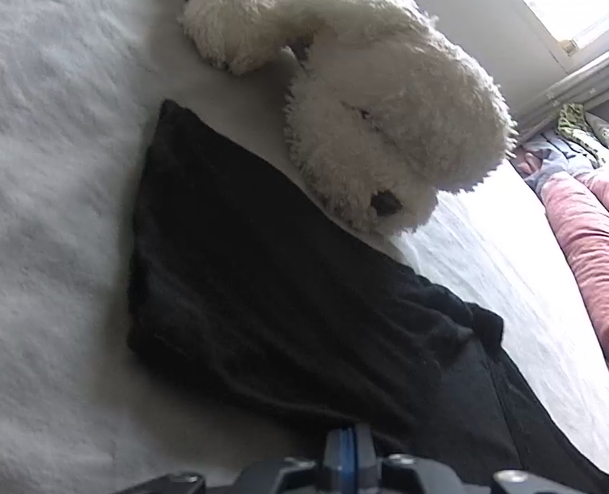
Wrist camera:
Which one is closer to the lens, the spot at pixel (583, 155) or the spot at pixel (347, 154), in this image?
Answer:
The spot at pixel (347, 154).
Which one is closer to the lens, the spot at pixel (291, 295) or the spot at pixel (267, 114), in this image?
Answer:
The spot at pixel (291, 295).
Which one is closer to the lens, the spot at pixel (208, 291) or the spot at pixel (320, 474), in this image?
Answer:
The spot at pixel (320, 474).
From the camera, how far is the spot at pixel (450, 431)?
Answer:
Approximately 212 mm.
